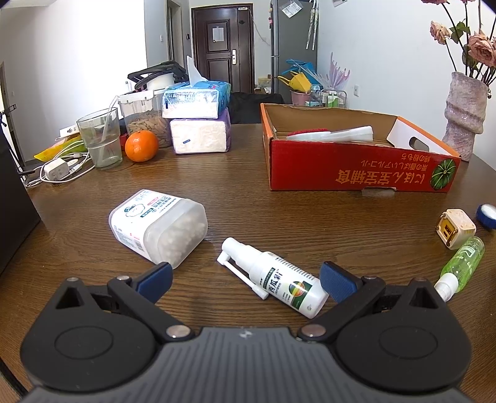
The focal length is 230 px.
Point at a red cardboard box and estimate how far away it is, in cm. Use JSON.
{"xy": [390, 161], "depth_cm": 26.2}
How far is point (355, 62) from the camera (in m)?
1.474
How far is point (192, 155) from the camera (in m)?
0.402
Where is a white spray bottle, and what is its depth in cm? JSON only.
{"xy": [300, 290], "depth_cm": 15.0}
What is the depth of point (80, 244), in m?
0.221
